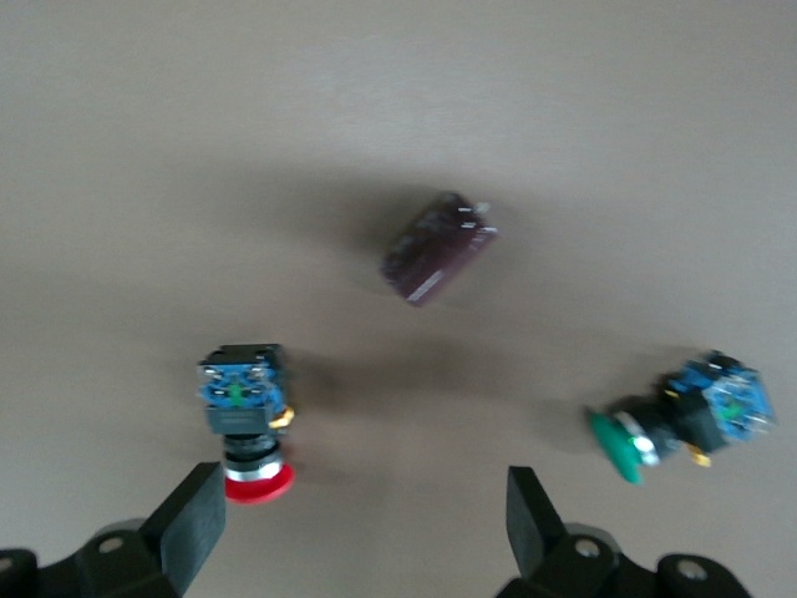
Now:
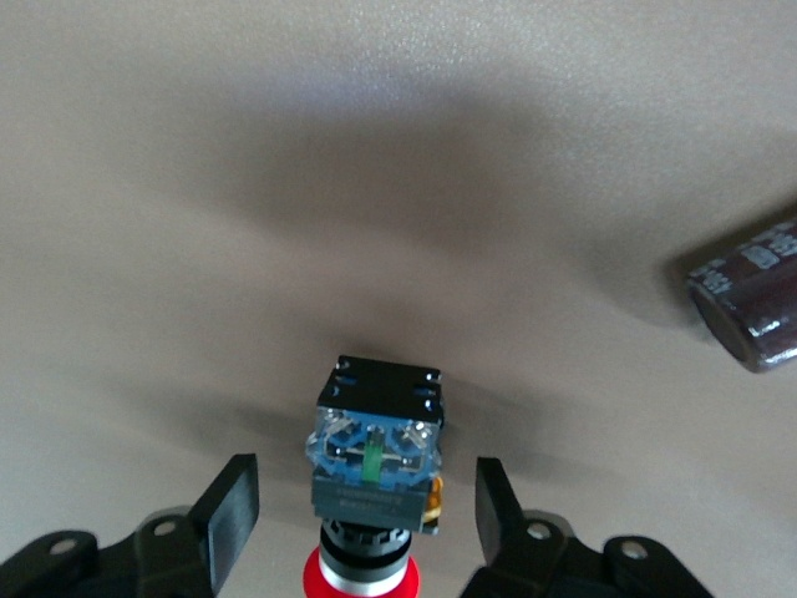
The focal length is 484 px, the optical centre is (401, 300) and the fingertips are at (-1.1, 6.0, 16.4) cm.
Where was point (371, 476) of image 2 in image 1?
[236, 402]
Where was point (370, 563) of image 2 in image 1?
[251, 459]
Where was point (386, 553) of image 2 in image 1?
[259, 451]
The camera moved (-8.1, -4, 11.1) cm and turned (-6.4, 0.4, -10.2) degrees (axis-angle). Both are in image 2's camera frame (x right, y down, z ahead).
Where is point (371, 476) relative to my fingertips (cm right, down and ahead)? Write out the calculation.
Same point in image 1: (236, 402)
Lens distortion: small
With the camera's turn undone = (236, 402) rotated by (6.4, -0.4, 10.2) degrees = (224, 317)
Shift in y = 317 - 476 = -159 px
Pixels from centre = 317 - 300 = 17 px
Depth = (focal length * move down - pixels from centre * move ahead) / shift = (484 * (-4) - 17 * 11.1) / (-159) = (-1936 - 188.7) / (-159) = -2124.7 / (-159) = 13.4 cm
Right of the camera = (x - centre x) * depth / focal length = (371 - 401) * 13.4 / 484 = -0.8 cm
Down from the camera = (y - centre y) * depth / focal length = (476 - 300) * 13.4 / 484 = 4.9 cm
Offset = (right, down, depth) - fingertips = (-0.8, 4.9, 13.4) - (-1.1, 6.0, 16.4) = (0.3, -1.1, -3.0) cm
Would closing now pinch that exact spot? maybe
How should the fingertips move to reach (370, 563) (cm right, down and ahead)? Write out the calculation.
Same point in image 1: (251, 459)
Lens distortion: small
With the camera's turn undone = (251, 459) rotated by (6.4, -0.4, 10.2) degrees = (231, 373)
Shift in y = 373 - 563 = -190 px
Pixels from centre = 373 - 300 = 73 px
Depth = (focal length * move down - pixels from centre * move ahead) / shift = (484 * (-4) - 73 * 11.1) / (-190) = (-1936 - 810.3) / (-190) = -2746.3 / (-190) = 14.5 cm
Right of the camera = (x - centre x) * depth / focal length = (370 - 401) * 14.5 / 484 = -0.9 cm
Down from the camera = (y - centre y) * depth / focal length = (563 - 300) * 14.5 / 484 = 7.9 cm
Offset = (right, down, depth) - fingertips = (-0.9, 7.9, 14.5) - (-1.1, 6.0, 16.4) = (0.2, 1.9, -1.9) cm
Would closing now pinch that exact spot? maybe
